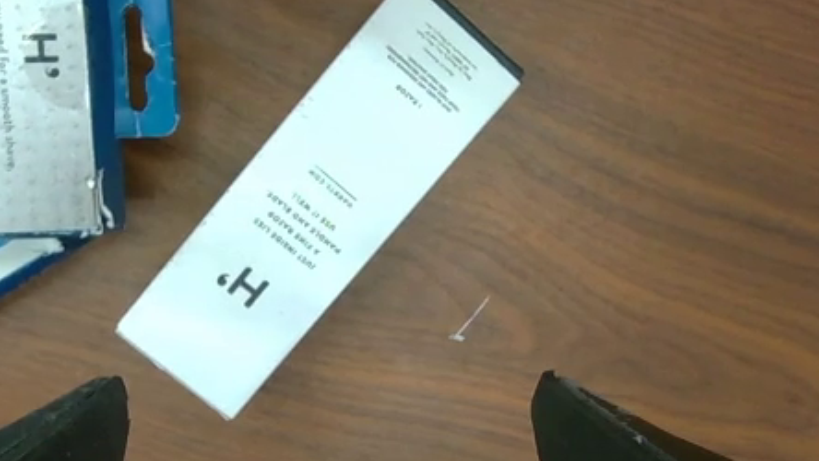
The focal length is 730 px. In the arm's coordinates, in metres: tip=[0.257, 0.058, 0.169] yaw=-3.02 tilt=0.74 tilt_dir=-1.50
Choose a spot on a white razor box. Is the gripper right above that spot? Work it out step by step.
White razor box: pixel (408, 93)
Spot straight below the gripper: (317, 306)
Gap right in the picture ≈ 0.033 m
Gap up in the picture ≈ 0.077 m
Picture right, in the arm's axes = (cos(yaw), sin(yaw)) = (cos(-3.02), sin(-3.02)) = (-0.993, -0.121)
Picture up, in the arm's axes = (-sin(yaw), cos(yaw)) = (0.121, -0.993)
Move = gap right × picture right + gap up × picture up = 0.033 × (-0.993, -0.121) + 0.077 × (0.121, -0.993) = (-0.023, -0.080) m
Goal = tip + move = (0.257, 0.058) + (-0.023, -0.080) = (0.234, -0.022) m
Distance to move = √((-0.023)² + (-0.080)²) = 0.083 m
Lined up (within 0.02 m)? 0.083 ≥ 0.02, so no
